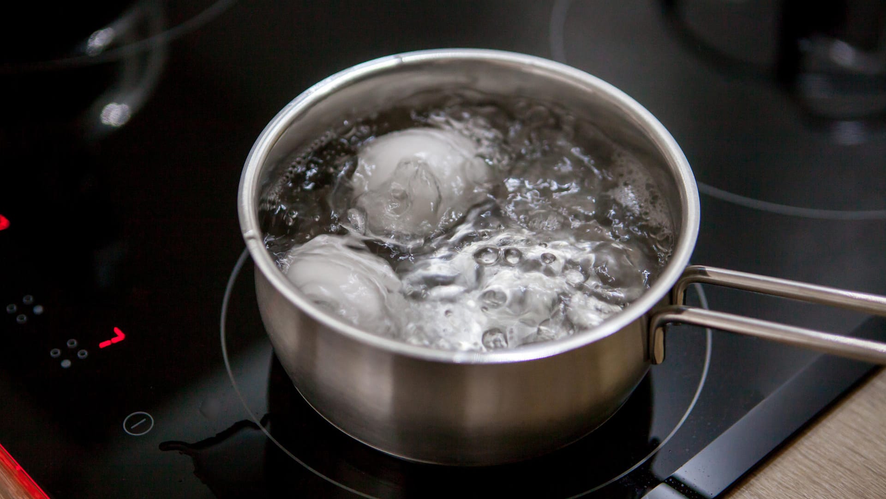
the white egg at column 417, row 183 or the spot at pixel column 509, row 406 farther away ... white egg at column 417, row 183
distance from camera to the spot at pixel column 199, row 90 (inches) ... 20.5
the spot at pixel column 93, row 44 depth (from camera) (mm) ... 539
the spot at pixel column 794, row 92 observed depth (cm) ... 53.7
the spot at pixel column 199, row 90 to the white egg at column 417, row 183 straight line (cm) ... 14.9
